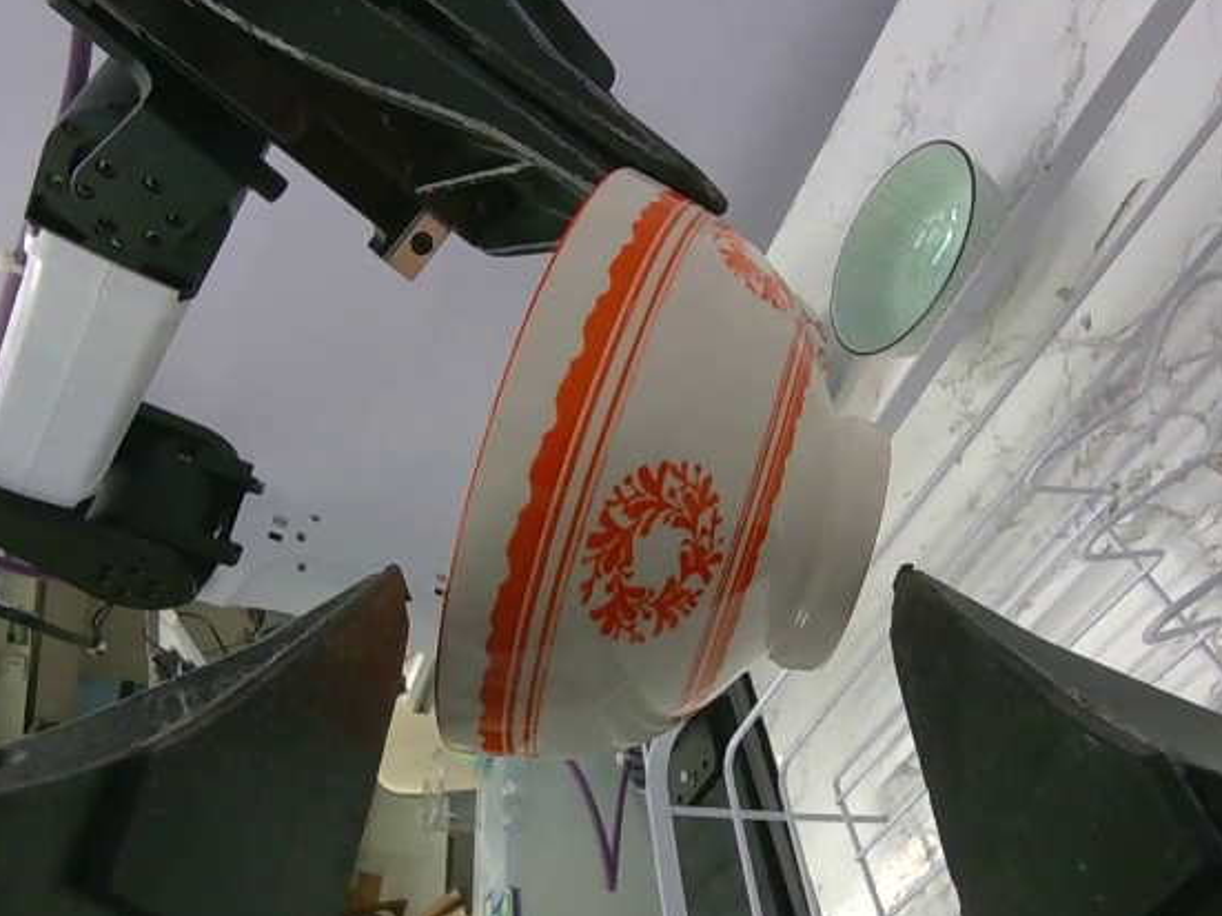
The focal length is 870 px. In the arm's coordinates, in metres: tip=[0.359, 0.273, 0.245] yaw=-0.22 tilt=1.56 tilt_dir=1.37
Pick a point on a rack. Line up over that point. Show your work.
Rack: pixel (1129, 513)
Spot straight below the gripper: right of the picture
Error right in the picture ≈ -0.042 m
Error up in the picture ≈ 0.122 m
Picture right, in the arm's axes = (cos(yaw), sin(yaw)) = (cos(-0.22), sin(-0.22)) = (0.976, -0.218)
Picture up, in the arm's axes = (-sin(yaw), cos(yaw)) = (0.218, 0.976)
Move = error right · picture right + error up · picture up = -0.042 · (0.976, -0.218) + 0.122 · (0.218, 0.976) = (-0.014, 0.128) m
New position = tip + move = (0.359, 0.273) + (-0.014, 0.128) = (0.345, 0.401) m
Distance to move = √((-0.014)² + 0.128²) = 0.129 m
Already lined up (within 0.02 m)? 0.129 ≥ 0.02, so no
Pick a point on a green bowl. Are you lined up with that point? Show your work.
Green bowl: pixel (925, 225)
Spot straight below the gripper: right of the picture
Error right in the picture ≈ -0.068 m
Error up in the picture ≈ 0.325 m
Picture right, in the arm's axes = (cos(yaw), sin(yaw)) = (cos(-0.22), sin(-0.22)) = (0.976, -0.218)
Picture up, in the arm's axes = (-sin(yaw), cos(yaw)) = (0.218, 0.976)
Move = error right · picture right + error up · picture up = -0.068 · (0.976, -0.218) + 0.325 · (0.218, 0.976) = (0.004, 0.332) m
New position = tip + move = (0.359, 0.273) + (0.004, 0.332) = (0.363, 0.605) m
Distance to move = √(0.004² + 0.332²) = 0.332 m
Lined up (within 0.02 m)? 0.332 ≥ 0.02, so no
